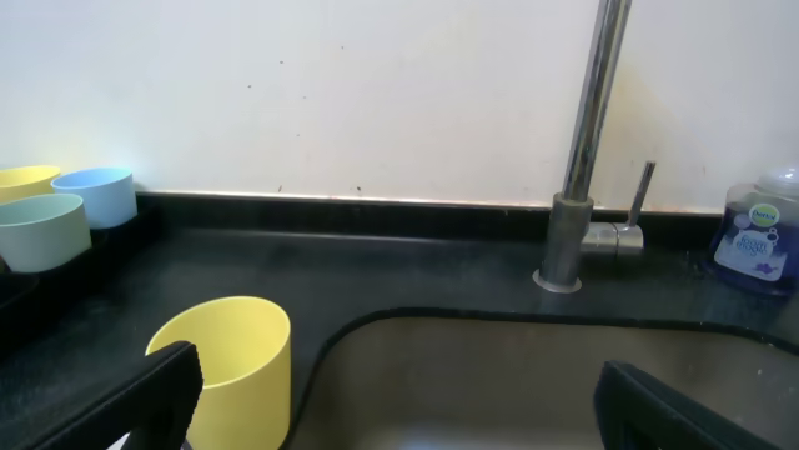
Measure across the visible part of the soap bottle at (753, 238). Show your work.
Actual size: about 11.0 cm
Endpoints: (753, 185), (753, 290)
Apparent size = 290 - 185 = 105 px
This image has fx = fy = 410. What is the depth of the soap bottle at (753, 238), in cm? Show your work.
Depth = focal length * actual size / apparent size = 410 * 11.0 / 105 = 43.0 cm
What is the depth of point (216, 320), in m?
0.262
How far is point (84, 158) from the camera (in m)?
0.523
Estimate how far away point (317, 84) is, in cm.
45.9
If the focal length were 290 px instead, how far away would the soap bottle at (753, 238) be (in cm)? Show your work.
Depth = focal length * actual size / apparent size = 290 * 11.0 / 105 = 30.4 cm
